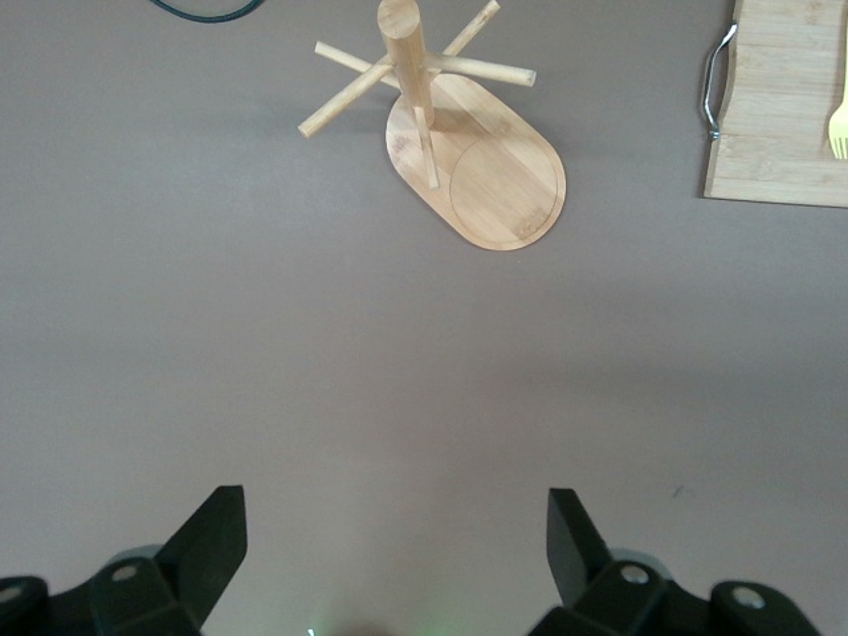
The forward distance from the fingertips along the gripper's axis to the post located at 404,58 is 178 millimeters.
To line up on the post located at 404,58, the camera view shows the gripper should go up.
